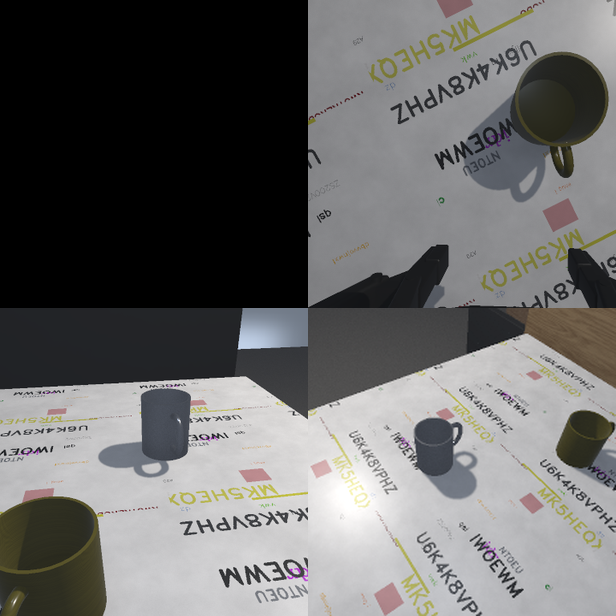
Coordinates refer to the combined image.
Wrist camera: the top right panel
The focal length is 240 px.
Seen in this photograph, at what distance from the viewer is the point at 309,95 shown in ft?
1.103

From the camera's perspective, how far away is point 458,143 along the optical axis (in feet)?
1.019

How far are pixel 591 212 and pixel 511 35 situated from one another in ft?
0.832

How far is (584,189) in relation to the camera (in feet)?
0.945

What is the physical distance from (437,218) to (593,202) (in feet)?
0.681

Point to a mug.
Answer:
(559, 105)

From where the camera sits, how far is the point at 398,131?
321 millimetres

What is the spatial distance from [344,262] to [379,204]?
0.089 m

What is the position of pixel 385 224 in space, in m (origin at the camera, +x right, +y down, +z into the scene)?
(-0.097, 0.092, 0.331)

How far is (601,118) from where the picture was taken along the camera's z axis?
19.8 cm

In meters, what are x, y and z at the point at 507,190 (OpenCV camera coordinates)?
(0.060, 0.048, 0.304)

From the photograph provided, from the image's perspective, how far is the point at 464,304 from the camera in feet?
1.054

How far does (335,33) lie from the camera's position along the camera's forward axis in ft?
1.071

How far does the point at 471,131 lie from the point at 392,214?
0.492 ft

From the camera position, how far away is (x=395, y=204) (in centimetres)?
32.8
